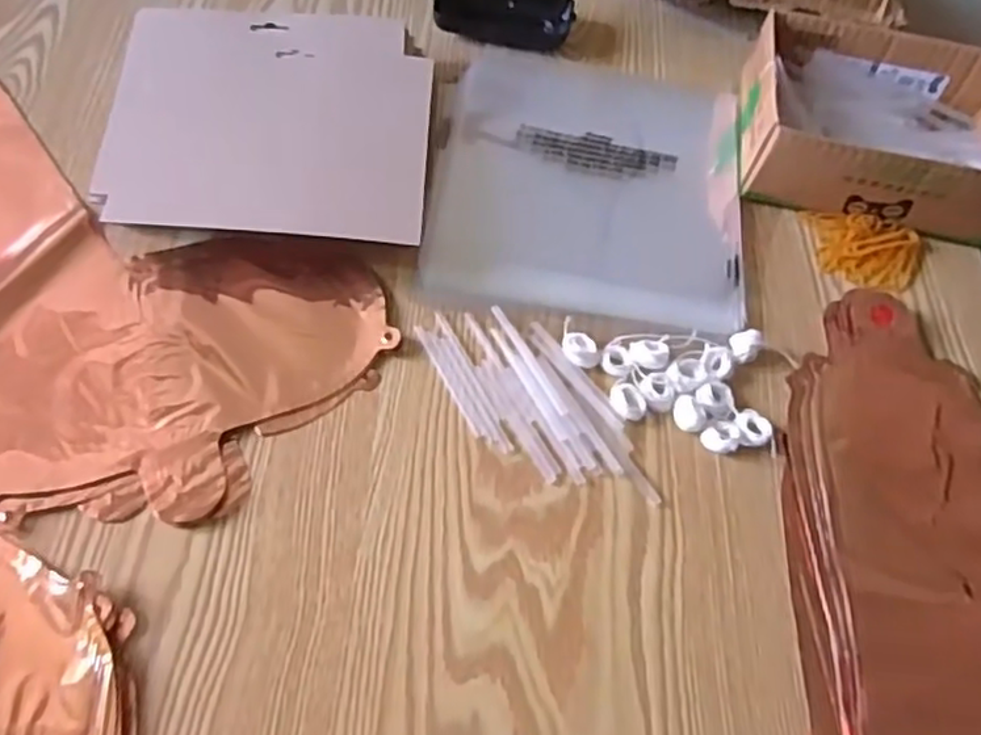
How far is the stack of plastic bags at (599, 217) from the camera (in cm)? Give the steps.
Edge pixels: (427, 201), (741, 203)
Physical size ≈ 21.9 cm
Apparent size = √((741 − 427)² + (203 − 201)²) = 314 px
Focal length ≈ 810 px
Depth = focal length × physical size / apparent size = 810 × 21.9 / 314 = 56.5 cm
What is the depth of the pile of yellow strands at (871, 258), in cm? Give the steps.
Edge pixels: (803, 219), (924, 243)
Physical size ≈ 8.2 cm
Apparent size = √((924 − 803)² + (243 − 219)²) = 123 px
Depth = focal length × physical size / apparent size = 810 × 8.2 / 123 = 54.0 cm
